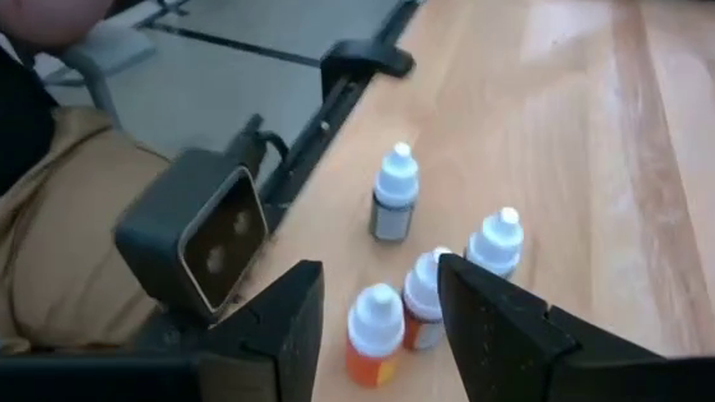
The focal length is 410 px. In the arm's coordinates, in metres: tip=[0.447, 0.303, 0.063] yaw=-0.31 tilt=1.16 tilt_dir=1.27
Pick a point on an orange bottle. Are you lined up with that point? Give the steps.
Orange bottle: pixel (375, 335)
Where the gripper would land if lowered vertically: (380, 302)
Gap right in the image ≈ -0.001 m
Gap up in the image ≈ -0.006 m
Image right, in the arm's axes = (cos(yaw), sin(yaw)) = (cos(-0.31), sin(-0.31)) = (0.952, -0.305)
Image up, in the arm's axes = (-sin(yaw), cos(yaw)) = (0.305, 0.952)
Move = gap right · image right + gap up · image up = -0.001 · (0.952, -0.305) + (-0.006) · (0.305, 0.952) = (-0.003, -0.005) m
Goal = tip + move = (0.447, 0.303) + (-0.003, -0.005) = (0.444, 0.298) m
Length of the move = √((-0.003)² + (-0.005)²) = 0.006 m
Lined up (within 0.02 m)? 0.006 < 0.02, so yes
